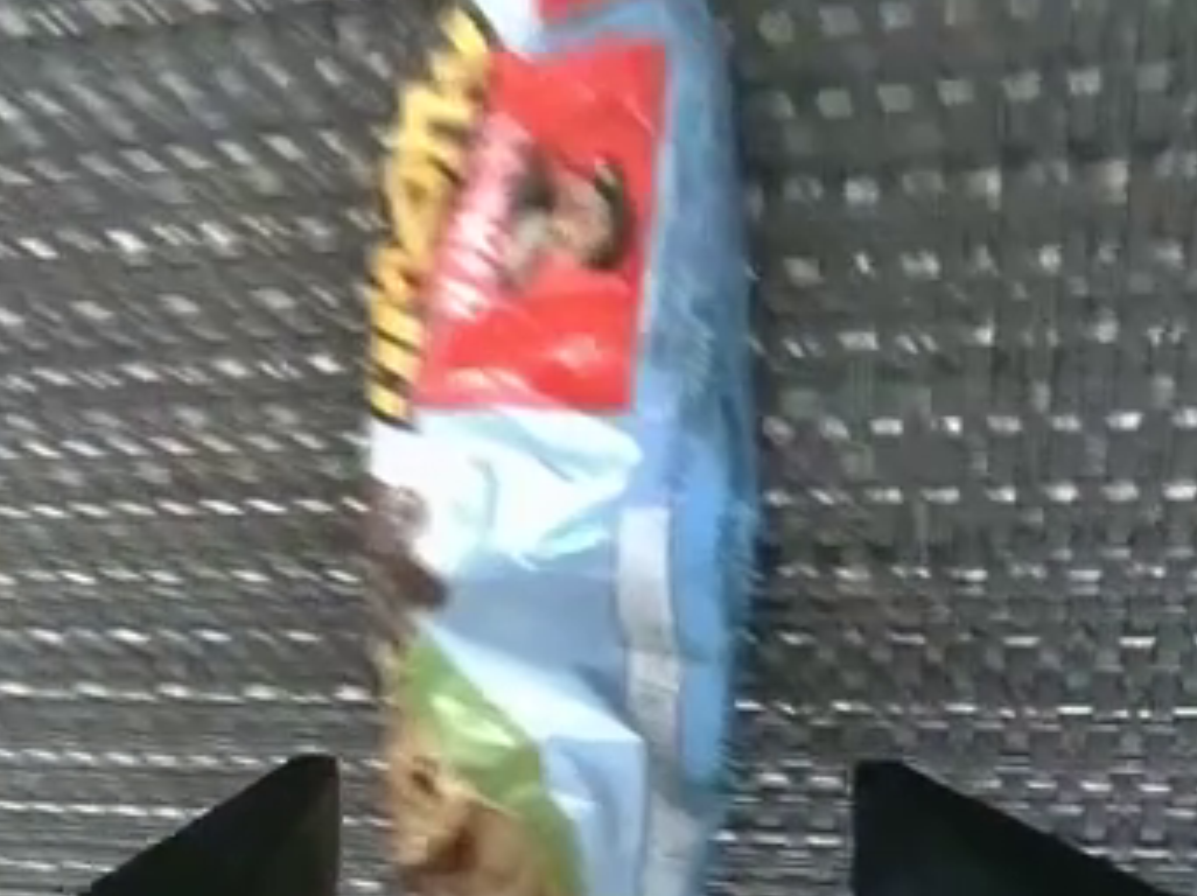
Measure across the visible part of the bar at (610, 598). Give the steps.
Real span: about 3.3 cm
Opposite edges: (386, 598), (747, 598)
Span in pixels = 747 - 386 = 361 px
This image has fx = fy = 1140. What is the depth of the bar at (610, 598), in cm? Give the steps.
Depth = focal length * real span / span in pixels = 1140 * 3.3 / 361 = 10.4 cm
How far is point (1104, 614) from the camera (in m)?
0.108
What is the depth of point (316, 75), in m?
0.112
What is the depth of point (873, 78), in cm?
10.2
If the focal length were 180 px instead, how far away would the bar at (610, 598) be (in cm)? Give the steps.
Depth = focal length * real span / span in pixels = 180 * 3.3 / 361 = 1.6 cm
